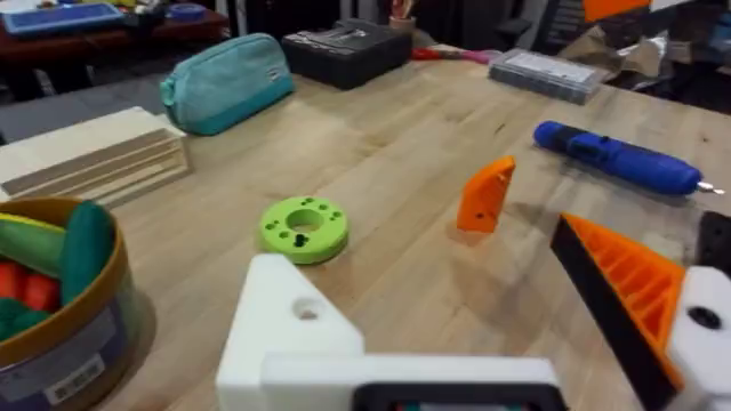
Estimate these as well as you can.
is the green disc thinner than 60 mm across no
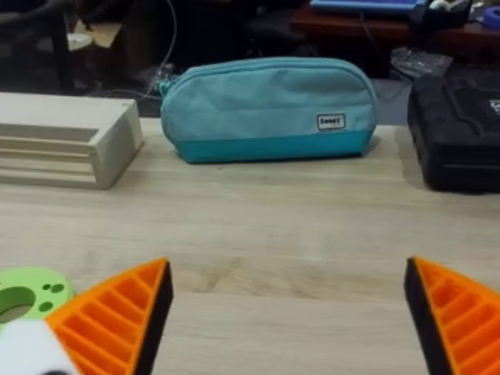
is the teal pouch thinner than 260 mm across yes
